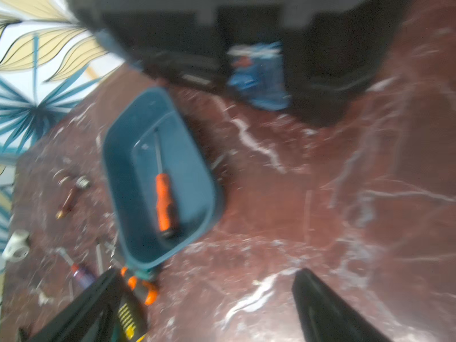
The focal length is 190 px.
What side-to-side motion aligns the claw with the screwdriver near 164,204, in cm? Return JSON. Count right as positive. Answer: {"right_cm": -7.2}
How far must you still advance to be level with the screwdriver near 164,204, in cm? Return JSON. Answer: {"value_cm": 19.6}
